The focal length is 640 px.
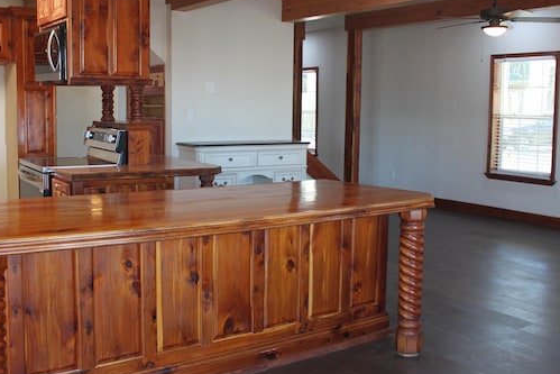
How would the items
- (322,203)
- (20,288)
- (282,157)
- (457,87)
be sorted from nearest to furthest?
(20,288)
(322,203)
(282,157)
(457,87)

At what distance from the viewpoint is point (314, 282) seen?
3124mm

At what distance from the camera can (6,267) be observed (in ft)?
6.95

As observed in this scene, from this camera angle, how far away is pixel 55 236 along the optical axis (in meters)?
2.12

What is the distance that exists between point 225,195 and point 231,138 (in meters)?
3.89

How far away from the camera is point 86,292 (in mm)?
2507

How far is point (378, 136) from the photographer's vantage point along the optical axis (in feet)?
29.6

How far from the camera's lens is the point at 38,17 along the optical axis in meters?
4.70

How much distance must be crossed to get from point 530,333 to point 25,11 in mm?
4893

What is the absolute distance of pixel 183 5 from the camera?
6.13 meters

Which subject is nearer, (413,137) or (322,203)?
(322,203)

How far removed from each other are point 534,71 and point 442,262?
3.02m

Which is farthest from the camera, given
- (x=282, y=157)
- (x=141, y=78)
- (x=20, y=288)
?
(x=282, y=157)

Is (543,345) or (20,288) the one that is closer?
(20,288)

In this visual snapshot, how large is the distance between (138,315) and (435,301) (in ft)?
7.29

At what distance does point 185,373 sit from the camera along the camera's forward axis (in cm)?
278

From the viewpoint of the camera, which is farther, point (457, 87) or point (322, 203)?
point (457, 87)

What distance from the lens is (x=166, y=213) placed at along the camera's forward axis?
8.41 feet

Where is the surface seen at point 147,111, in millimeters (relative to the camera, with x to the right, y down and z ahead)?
(-1656, -940, 7942)

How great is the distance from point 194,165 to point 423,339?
2.06 m

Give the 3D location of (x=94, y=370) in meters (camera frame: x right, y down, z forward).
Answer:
(-0.74, 0.73, 2.56)

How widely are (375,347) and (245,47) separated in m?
4.36

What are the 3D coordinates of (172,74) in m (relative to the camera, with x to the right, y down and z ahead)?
(-1.09, -1.14, 6.45)
